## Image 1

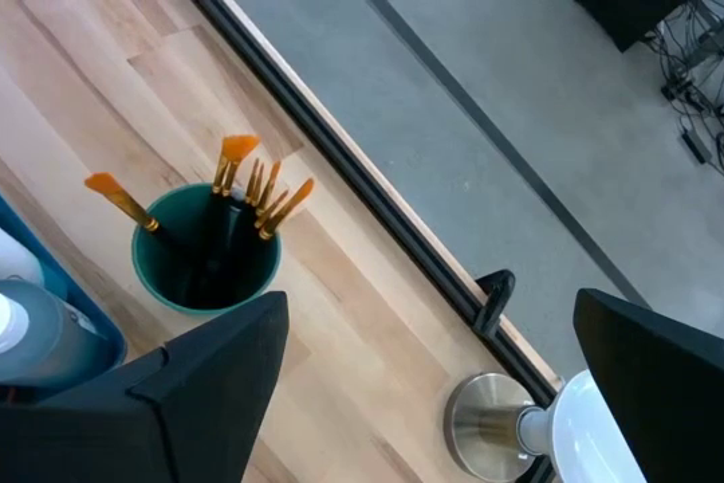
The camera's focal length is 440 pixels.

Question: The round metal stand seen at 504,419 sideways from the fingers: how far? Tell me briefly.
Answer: About 8.1 centimeters right, I think.

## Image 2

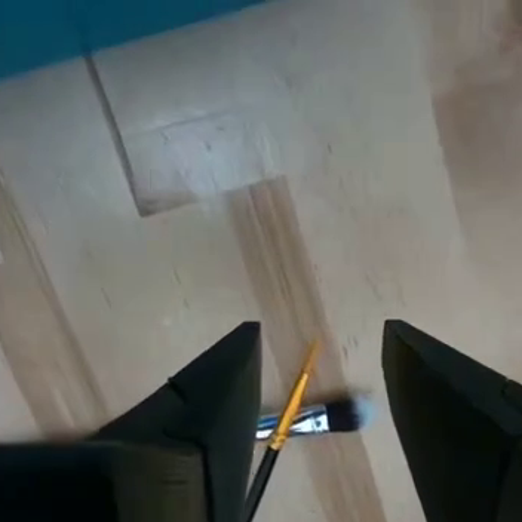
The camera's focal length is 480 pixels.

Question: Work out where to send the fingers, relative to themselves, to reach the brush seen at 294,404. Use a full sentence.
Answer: Move the gripper 0.8 centimeters left, 3.9 centimeters down and 3.0 centimeters forward.

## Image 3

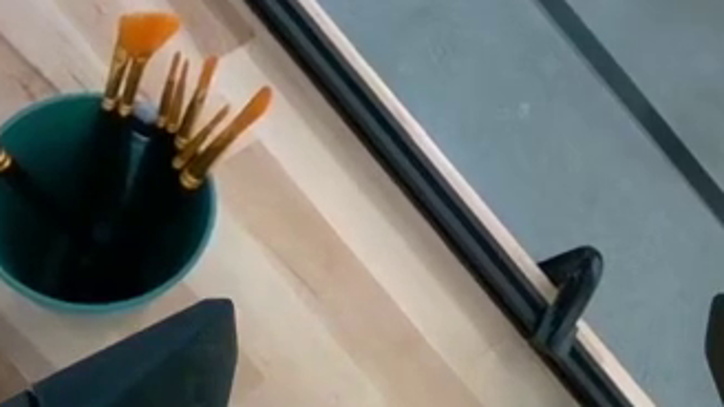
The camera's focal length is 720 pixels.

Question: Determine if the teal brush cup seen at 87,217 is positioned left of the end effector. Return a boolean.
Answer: True

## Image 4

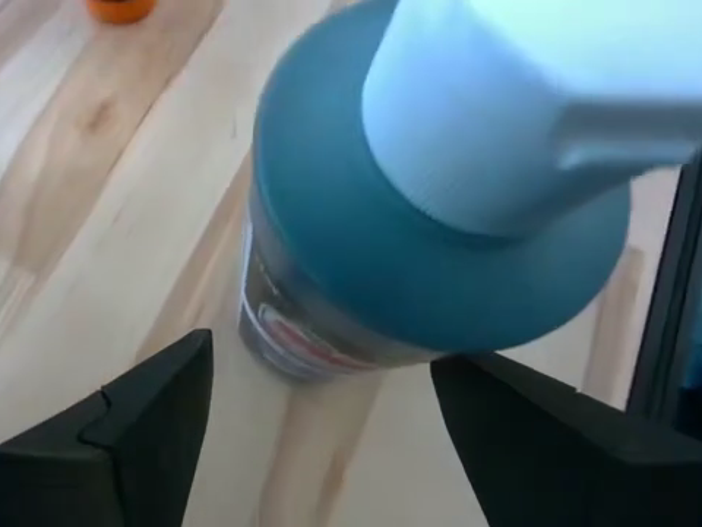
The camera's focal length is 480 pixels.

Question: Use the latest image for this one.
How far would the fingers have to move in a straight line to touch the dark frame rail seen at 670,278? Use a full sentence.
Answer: The fingertips are 18.8 centimeters from the dark frame rail seen at 670,278.

